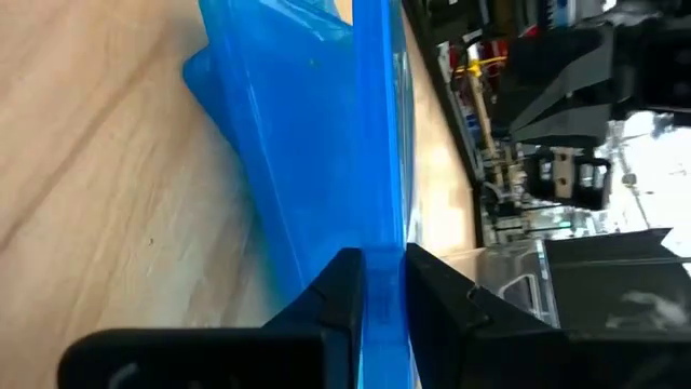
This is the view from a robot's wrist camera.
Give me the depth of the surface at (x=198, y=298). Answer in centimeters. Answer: 10.8
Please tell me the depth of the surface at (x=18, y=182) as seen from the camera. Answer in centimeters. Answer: 7.2
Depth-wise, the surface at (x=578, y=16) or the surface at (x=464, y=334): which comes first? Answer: surface at (x=464, y=334)
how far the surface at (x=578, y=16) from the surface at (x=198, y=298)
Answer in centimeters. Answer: 26.0
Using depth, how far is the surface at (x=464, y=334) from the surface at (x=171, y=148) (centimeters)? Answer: 9.5
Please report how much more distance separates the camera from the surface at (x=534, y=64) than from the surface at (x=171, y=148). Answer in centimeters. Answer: 11.0
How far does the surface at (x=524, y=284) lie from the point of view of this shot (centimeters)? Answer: 27.8
